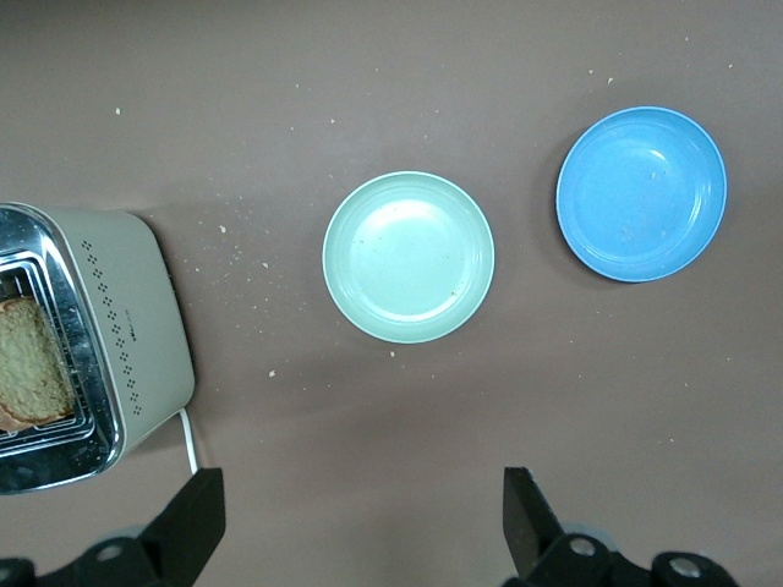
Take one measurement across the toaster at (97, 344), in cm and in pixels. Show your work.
True size ≈ 24.9 cm
Edge pixels: (97, 210), (97, 473)
Size in the image = 473 - 210 = 263 px
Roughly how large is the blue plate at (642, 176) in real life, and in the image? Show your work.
True size ≈ 19.8 cm
Edge pixels: (641, 107), (641, 280)
Size in the image = 280 - 107 = 173 px
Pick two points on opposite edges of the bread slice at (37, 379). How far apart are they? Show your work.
True size ≈ 10.2 cm
Edge pixels: (37, 303), (37, 424)
Size in the image = 424 - 303 = 121 px
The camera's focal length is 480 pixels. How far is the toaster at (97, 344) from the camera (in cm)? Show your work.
Depth = focal length * true size / size in the image = 480 * 24.9 / 263 = 45.4 cm
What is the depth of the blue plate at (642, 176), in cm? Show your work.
Depth = focal length * true size / size in the image = 480 * 19.8 / 173 = 54.9 cm
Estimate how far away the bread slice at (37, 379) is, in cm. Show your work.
Depth = focal length * true size / size in the image = 480 * 10.2 / 121 = 40.5 cm
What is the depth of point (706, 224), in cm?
54.6
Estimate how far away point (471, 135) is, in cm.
54.8
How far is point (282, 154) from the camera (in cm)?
55.0
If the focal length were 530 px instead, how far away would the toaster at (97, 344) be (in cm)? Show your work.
Depth = focal length * true size / size in the image = 530 * 24.9 / 263 = 50.2 cm
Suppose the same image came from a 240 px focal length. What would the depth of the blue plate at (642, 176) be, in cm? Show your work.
Depth = focal length * true size / size in the image = 240 * 19.8 / 173 = 27.5 cm
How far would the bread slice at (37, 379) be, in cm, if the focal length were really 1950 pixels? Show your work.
Depth = focal length * true size / size in the image = 1950 * 10.2 / 121 = 164.4 cm
